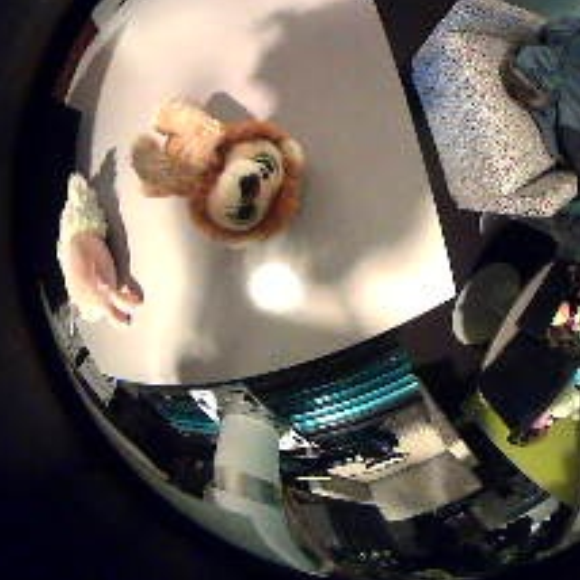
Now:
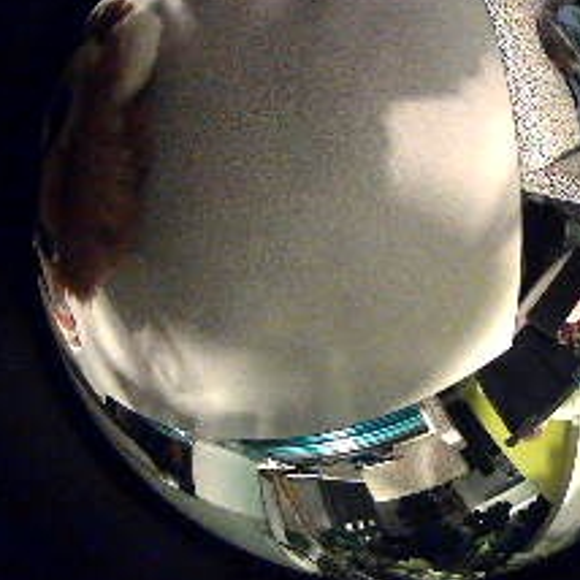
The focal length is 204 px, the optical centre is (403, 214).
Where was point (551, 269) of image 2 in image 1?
[533, 281]
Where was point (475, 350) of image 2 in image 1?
[428, 289]
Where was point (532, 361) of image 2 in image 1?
[526, 363]
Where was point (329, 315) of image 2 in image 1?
[360, 253]
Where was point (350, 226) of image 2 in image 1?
[369, 220]
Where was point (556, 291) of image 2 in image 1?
[541, 298]
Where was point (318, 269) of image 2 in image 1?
[358, 235]
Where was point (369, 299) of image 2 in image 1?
[375, 247]
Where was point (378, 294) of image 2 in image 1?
[378, 245]
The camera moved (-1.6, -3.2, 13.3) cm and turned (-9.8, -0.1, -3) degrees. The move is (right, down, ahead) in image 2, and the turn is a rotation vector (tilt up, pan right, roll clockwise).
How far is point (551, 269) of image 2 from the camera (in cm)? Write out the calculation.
In image 1: (533, 281)
Lens distortion: too large to triangulate
Depth ≈ 64.7 cm
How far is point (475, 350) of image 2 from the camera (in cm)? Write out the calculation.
In image 1: (428, 289)
Lens distortion: too large to triangulate
Depth ≈ 10.0 cm
